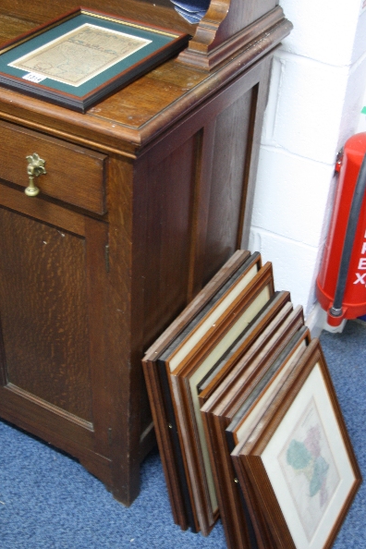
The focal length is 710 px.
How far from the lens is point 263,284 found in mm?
1676

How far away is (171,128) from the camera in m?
1.21

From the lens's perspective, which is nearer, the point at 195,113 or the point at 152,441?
the point at 195,113

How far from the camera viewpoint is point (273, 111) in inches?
67.5

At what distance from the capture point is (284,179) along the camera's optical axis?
1.81 metres

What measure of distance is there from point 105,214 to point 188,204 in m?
0.24

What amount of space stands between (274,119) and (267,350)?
1.89 feet

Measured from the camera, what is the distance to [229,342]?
1.59 m

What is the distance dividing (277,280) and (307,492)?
0.65 meters

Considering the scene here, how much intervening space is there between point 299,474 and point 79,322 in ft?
1.84

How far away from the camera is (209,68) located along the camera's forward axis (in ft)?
4.23

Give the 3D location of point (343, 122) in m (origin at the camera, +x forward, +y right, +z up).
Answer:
(1.68, 0.38, 0.36)

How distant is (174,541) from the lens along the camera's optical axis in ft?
5.34

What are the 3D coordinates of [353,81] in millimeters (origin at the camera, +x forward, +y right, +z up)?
(1646, 400, 452)

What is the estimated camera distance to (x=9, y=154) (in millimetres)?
1281

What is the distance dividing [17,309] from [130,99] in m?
0.58

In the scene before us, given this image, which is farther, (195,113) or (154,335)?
(154,335)

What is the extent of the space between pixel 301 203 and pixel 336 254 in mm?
162

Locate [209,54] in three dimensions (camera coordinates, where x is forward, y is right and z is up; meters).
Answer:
(1.29, 0.05, 0.40)

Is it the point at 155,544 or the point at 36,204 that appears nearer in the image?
the point at 36,204

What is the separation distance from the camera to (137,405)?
152 cm
